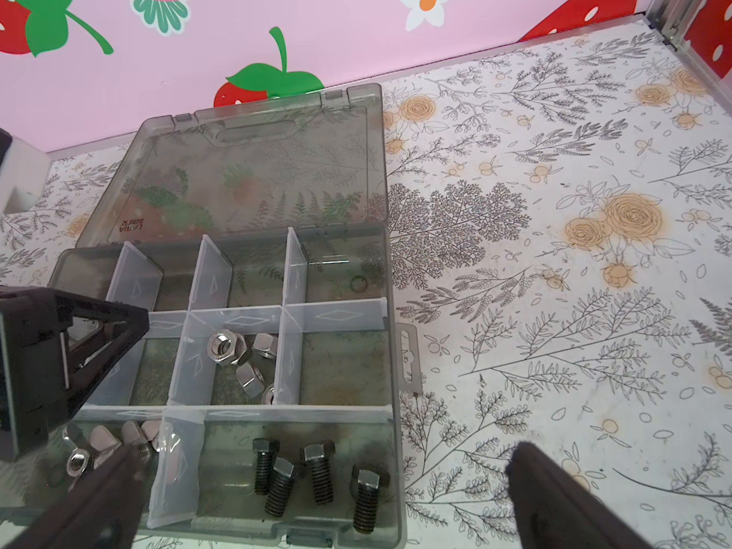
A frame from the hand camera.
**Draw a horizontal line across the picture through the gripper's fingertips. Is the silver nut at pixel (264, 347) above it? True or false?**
true

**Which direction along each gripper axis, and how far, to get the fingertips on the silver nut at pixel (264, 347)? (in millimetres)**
left 45, down 99, forward 163

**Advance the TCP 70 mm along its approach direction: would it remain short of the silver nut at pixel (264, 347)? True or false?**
true

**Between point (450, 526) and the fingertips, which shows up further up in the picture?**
the fingertips

